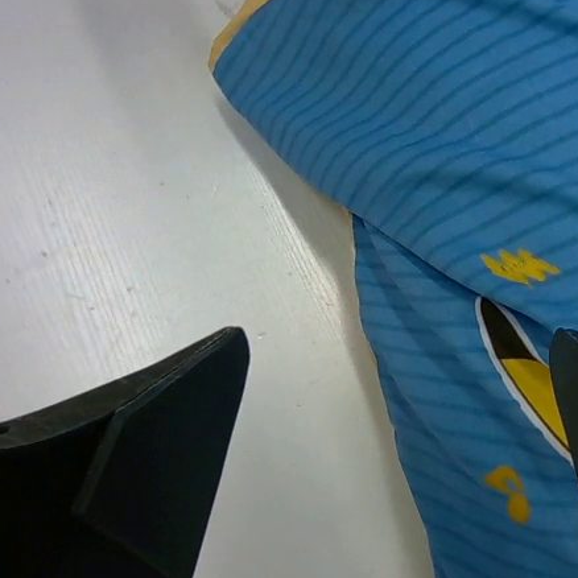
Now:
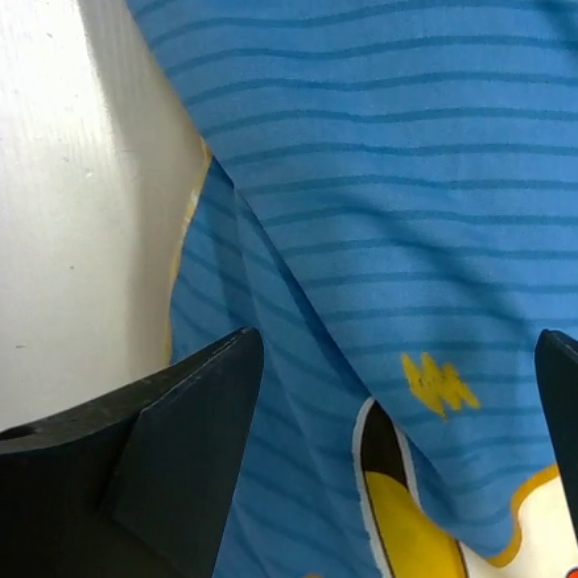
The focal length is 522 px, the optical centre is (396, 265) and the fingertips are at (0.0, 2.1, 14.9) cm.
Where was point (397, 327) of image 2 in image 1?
[474, 239]
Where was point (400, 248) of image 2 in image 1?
[455, 190]
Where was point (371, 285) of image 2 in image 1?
[447, 222]
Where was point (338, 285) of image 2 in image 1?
[426, 232]
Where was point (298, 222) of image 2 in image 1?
[396, 212]
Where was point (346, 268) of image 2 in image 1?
[428, 220]
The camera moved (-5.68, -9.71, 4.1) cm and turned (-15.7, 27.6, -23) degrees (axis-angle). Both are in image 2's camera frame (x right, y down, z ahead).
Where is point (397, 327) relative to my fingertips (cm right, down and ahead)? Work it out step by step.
Same point in image 1: (474, 239)
Lens distortion: small
Without the rotation = (474, 239) rotated by (15.7, -27.6, 23) degrees = (254, 69)
Shift in y = 69 - 327 = -258 px
Pixels from centre = 69 - 265 = -196 px
Depth = (focal length * move down - pixels from centre * move ahead) / shift = (522 * (-9.71) - (-196) * 4.1) / (-258) = (-5068.62 - (-803.6)) / (-258) = -4265.02 / (-258) = 16.5 cm
Right of the camera = (x - centre x) * depth / focal length = (397 - 396) * 16.5 / 522 = 0.0 cm
Down from the camera = (y - centre y) * depth / focal length = (327 - 265) * 16.5 / 522 = 2.0 cm
Offset = (right, down, depth) - fingertips = (0.0, 2.0, 16.5) - (0.0, 2.1, 14.9) = (0.0, -0.1, 1.6) cm
Between the fingers? maybe
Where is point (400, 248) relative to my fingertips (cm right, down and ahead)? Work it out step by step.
Same point in image 1: (455, 190)
Lens distortion: small
Without the rotation = (455, 190) rotated by (15.7, -27.6, 23) degrees = (256, 6)
Shift in y = 6 - 248 = -242 px
Pixels from centre = 6 - 265 = -259 px
Depth = (focal length * move down - pixels from centre * move ahead) / shift = (522 * (-9.71) - (-259) * 4.1) / (-242) = (-5068.62 - (-1061.9)) / (-242) = -4006.72 / (-242) = 16.6 cm
Right of the camera = (x - centre x) * depth / focal length = (400 - 396) * 16.6 / 522 = 0.1 cm
Down from the camera = (y - centre y) * depth / focal length = (248 - 265) * 16.6 / 522 = -0.5 cm
Offset = (right, down, depth) - fingertips = (0.1, -0.5, 16.6) - (0.0, 2.1, 14.9) = (0.1, -2.6, 1.7) cm
Between the fingers? no
